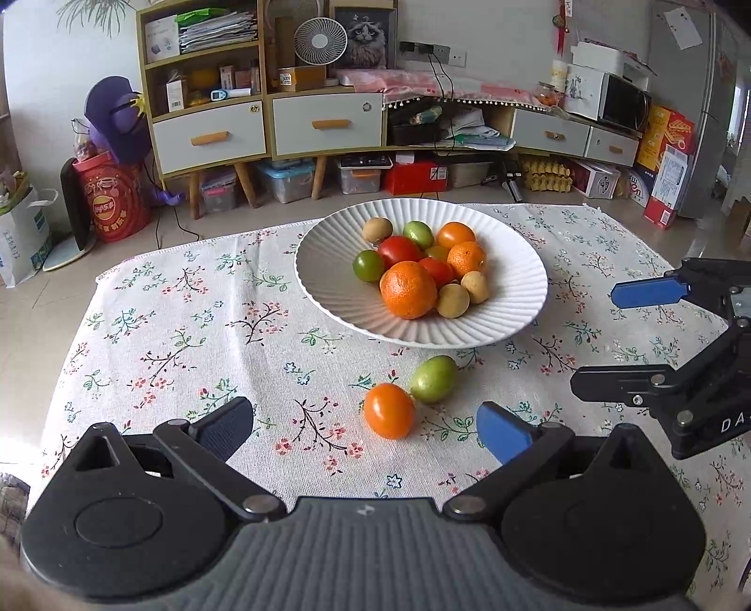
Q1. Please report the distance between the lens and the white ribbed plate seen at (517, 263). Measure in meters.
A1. ~0.282 meters

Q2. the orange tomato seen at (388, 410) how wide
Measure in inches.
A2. ~1.2 inches

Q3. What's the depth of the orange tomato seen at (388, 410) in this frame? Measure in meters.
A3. ~0.194 meters

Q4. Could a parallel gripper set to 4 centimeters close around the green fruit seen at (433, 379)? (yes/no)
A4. yes

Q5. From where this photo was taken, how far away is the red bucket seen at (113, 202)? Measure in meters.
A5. ~0.930 meters

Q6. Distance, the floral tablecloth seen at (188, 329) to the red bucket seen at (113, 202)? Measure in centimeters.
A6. ~106.6 centimeters

